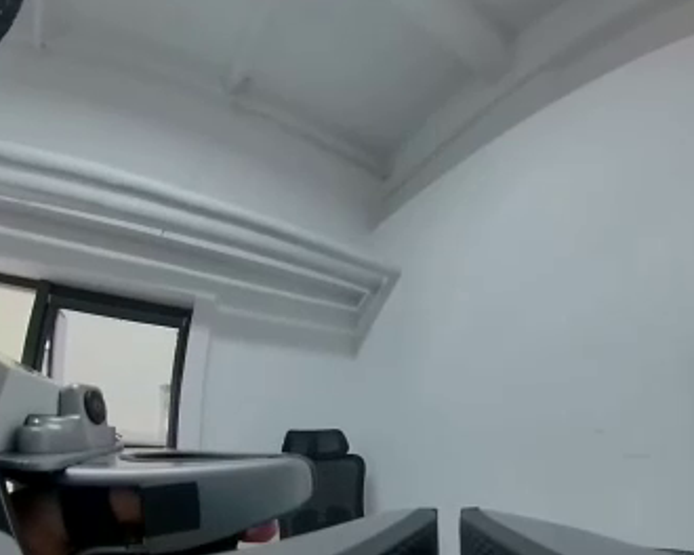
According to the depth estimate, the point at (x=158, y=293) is 1.893 meters from the camera.
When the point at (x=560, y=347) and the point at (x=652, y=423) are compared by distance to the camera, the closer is the point at (x=652, y=423).
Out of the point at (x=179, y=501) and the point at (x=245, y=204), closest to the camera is the point at (x=179, y=501).
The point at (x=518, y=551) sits 0.052 meters from the camera.
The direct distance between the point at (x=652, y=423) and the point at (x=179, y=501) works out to 1.051 meters.
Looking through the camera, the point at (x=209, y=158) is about 2.168 meters away.
